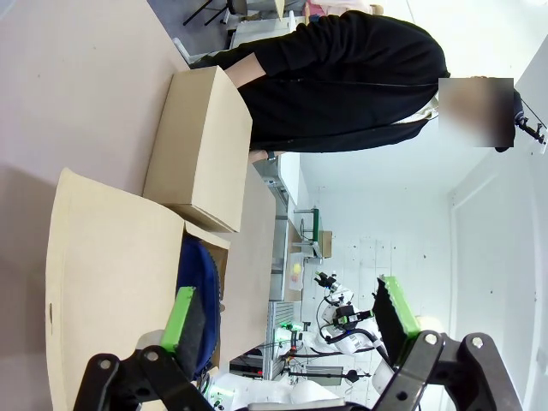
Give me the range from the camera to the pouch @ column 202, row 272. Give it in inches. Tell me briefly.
17.1 in, roughly.

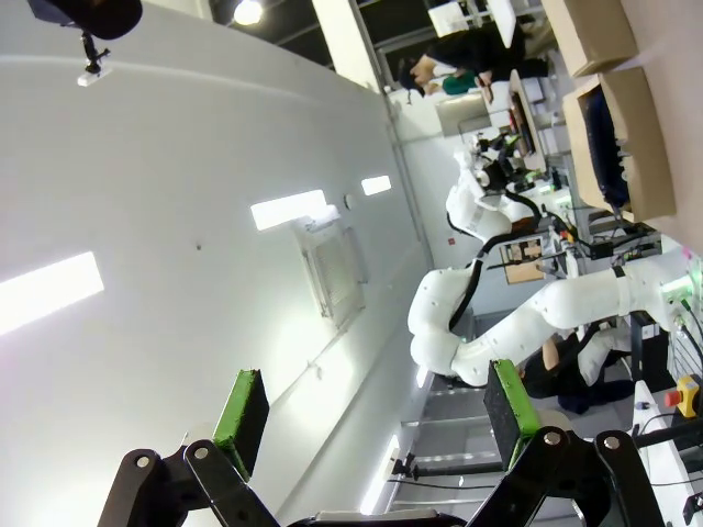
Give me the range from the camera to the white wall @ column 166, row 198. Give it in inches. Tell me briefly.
75.0 in, roughly.

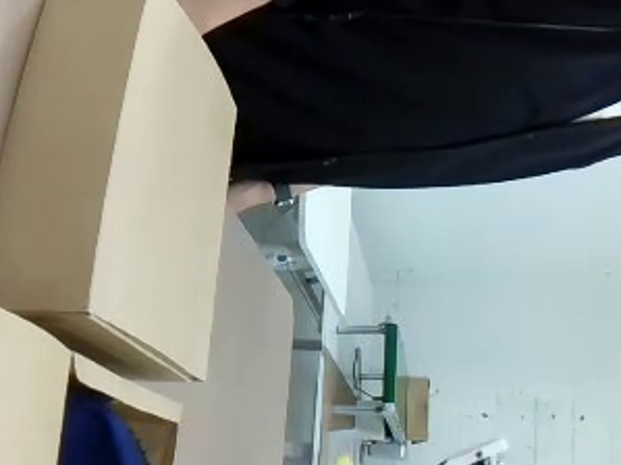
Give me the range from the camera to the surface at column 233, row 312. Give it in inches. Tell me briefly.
37.2 in, roughly.

